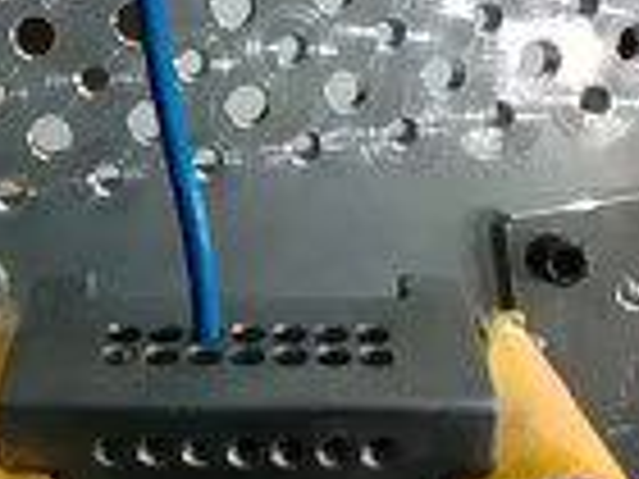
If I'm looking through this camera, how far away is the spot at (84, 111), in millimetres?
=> I'd estimate 267 millimetres.
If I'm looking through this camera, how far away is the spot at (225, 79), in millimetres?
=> I'd estimate 271 millimetres.
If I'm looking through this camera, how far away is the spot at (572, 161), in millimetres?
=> I'd estimate 285 millimetres.
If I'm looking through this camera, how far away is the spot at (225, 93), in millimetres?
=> I'd estimate 271 millimetres.
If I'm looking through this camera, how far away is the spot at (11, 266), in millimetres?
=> I'd estimate 270 millimetres.
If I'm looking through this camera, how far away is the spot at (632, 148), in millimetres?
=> I'd estimate 287 millimetres.
